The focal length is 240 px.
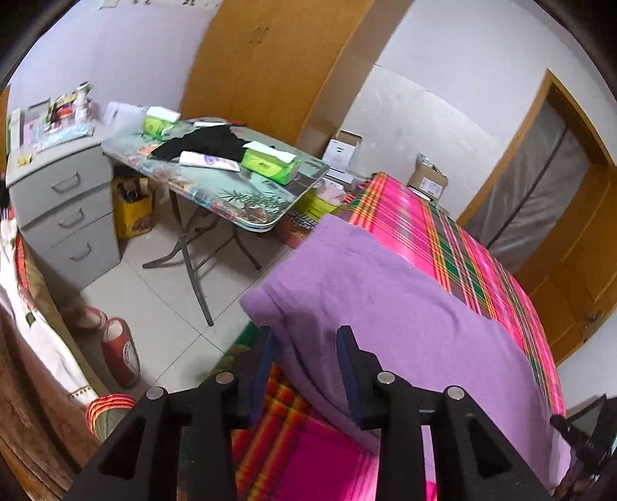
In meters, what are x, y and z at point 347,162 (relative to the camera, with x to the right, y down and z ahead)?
(0.243, -0.634, 1.276)

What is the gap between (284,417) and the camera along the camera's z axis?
0.106m

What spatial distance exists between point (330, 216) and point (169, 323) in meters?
0.796

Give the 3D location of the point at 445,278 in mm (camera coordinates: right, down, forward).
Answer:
(205, 12, 305)

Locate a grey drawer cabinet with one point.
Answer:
(66,208)

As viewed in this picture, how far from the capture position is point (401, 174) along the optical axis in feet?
4.262

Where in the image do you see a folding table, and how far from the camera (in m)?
(231,200), 0.436 m

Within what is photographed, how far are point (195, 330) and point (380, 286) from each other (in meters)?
0.797

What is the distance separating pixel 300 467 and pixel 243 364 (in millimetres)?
67

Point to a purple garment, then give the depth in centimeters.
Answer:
(405, 308), 18.3 centimeters

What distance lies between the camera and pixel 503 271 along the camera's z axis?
1.882 feet

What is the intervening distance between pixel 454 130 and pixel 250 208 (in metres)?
1.339

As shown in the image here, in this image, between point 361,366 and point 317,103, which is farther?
point 317,103

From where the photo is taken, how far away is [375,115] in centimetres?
117.3

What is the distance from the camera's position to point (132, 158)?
0.406 m

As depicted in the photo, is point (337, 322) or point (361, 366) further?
point (337, 322)

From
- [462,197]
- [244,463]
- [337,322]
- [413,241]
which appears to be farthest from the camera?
[462,197]

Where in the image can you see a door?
(571, 239)

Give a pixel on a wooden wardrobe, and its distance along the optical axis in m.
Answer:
(270, 69), 0.757 m

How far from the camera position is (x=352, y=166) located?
140.1 cm

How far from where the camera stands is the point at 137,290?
776 millimetres

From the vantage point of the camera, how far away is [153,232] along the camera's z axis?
3.249 feet
